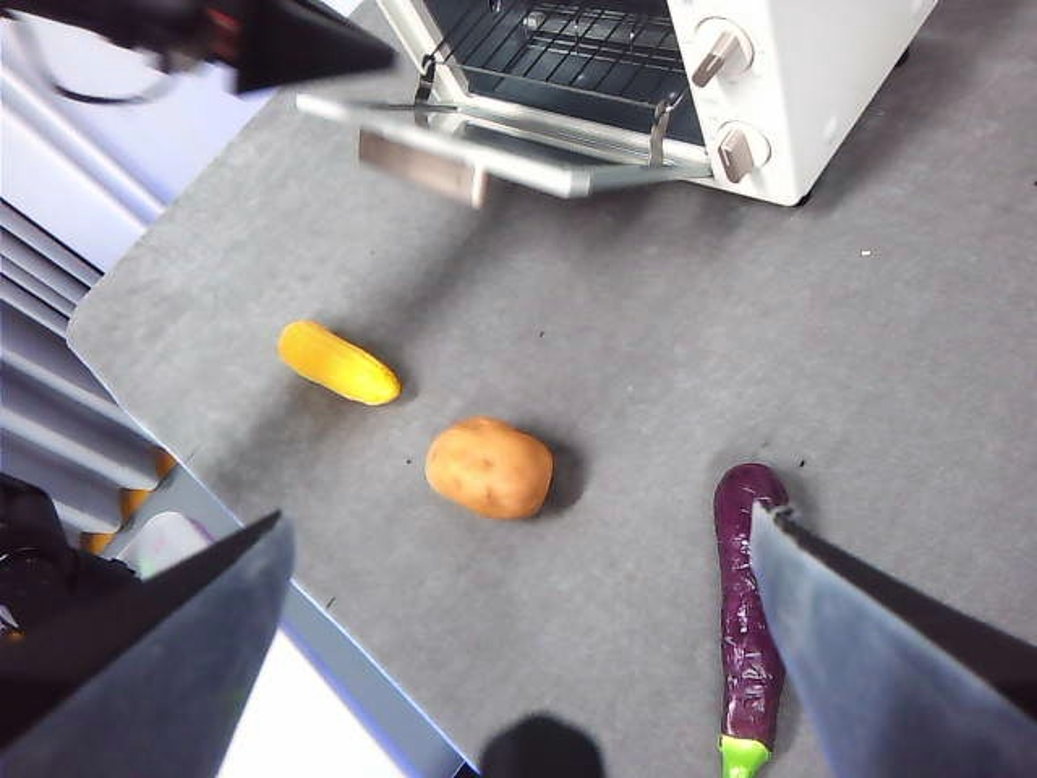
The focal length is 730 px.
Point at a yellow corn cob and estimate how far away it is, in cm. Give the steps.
Position in the image: (337, 360)
Opposite edges: (327, 389), (350, 343)
Size in pixels = sqrt((350 - 327)^2 + (389 - 343)^2) = 51 px
Real size: about 4.1 cm
Depth = focal length * real size / size in pixels = 730 * 4.1 / 51 = 58.7 cm
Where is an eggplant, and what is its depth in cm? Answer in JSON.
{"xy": [749, 624], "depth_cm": 37.0}
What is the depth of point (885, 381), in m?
0.44
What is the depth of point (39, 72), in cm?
120.5
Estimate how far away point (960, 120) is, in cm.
50.8
